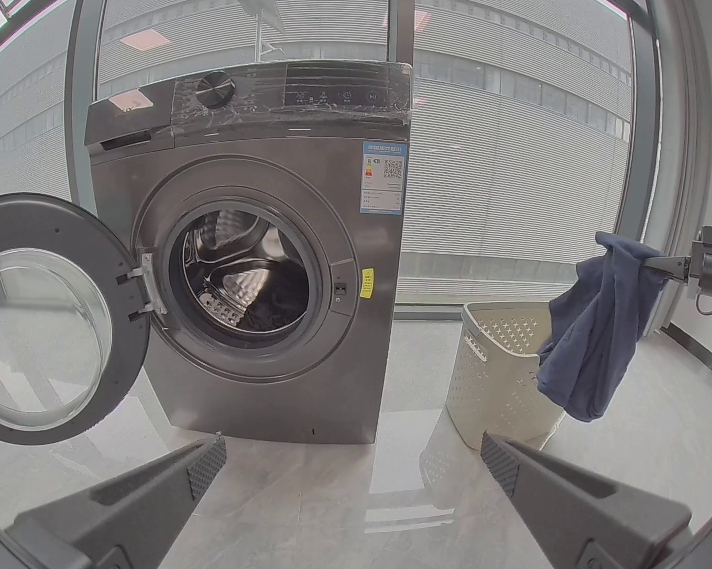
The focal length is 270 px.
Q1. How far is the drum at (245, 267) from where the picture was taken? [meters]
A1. About 0.77m from the camera.

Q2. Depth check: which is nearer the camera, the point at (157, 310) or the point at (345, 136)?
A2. The closer one is the point at (345, 136).

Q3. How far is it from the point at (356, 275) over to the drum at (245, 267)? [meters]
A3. Just about 0.44m.

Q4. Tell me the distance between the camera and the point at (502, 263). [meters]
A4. Depth: 1.33m.

